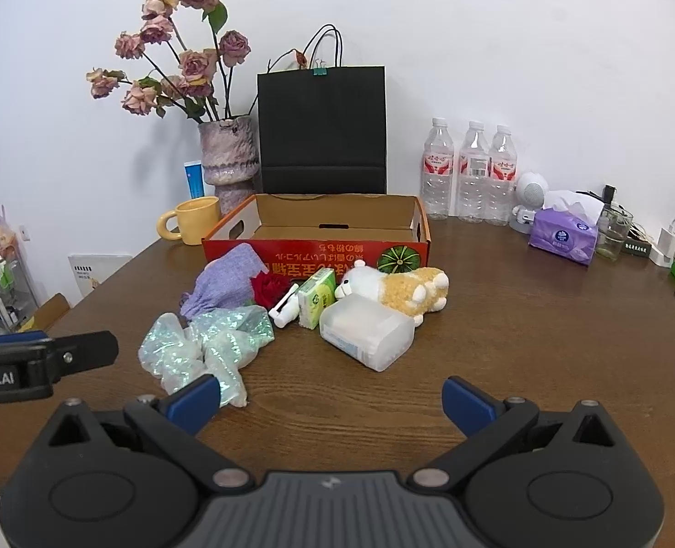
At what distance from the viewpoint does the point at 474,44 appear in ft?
1.870

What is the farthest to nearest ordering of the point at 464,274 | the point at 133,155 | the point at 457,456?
1. the point at 133,155
2. the point at 464,274
3. the point at 457,456

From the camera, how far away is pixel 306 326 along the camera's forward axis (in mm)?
400

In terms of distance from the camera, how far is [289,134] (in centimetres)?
63.7

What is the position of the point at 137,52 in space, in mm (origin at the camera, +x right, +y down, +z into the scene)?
(-413, -476, 509)

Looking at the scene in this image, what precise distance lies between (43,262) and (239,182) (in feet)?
4.129

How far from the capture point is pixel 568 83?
0.549 m

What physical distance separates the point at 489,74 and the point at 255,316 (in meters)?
0.682

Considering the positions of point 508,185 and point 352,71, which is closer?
point 352,71

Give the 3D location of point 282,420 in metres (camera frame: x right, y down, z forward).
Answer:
(-0.049, 0.131, 0.282)

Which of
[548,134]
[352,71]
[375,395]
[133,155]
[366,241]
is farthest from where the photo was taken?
[133,155]

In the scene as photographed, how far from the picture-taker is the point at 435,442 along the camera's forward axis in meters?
0.254

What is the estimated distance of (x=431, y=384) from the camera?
315mm

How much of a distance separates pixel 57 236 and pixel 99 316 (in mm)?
1043

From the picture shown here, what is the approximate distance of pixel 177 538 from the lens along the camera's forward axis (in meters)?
0.035

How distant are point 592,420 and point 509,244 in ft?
2.028

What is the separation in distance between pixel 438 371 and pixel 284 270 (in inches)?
10.36

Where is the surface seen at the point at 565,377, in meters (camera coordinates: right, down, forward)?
(0.255, 0.110, 0.303)

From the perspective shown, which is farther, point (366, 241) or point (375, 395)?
point (366, 241)

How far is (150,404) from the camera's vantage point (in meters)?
0.083

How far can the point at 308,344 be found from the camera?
376 millimetres

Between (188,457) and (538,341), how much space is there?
1.362 feet

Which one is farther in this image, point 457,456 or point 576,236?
point 576,236
